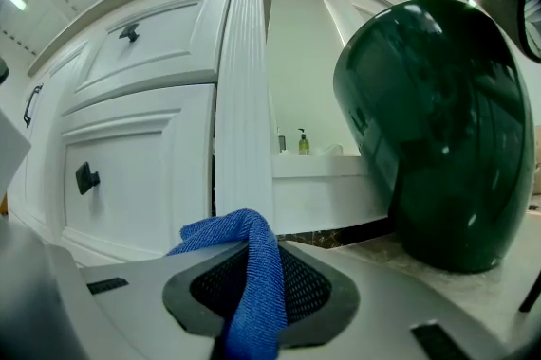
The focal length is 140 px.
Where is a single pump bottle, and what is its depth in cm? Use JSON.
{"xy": [303, 141], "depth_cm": 81.1}
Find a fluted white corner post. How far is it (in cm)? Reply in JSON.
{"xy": [241, 93], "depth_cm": 12.8}
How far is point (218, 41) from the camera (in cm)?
13.1
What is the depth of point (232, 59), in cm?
12.9
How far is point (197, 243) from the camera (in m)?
0.095
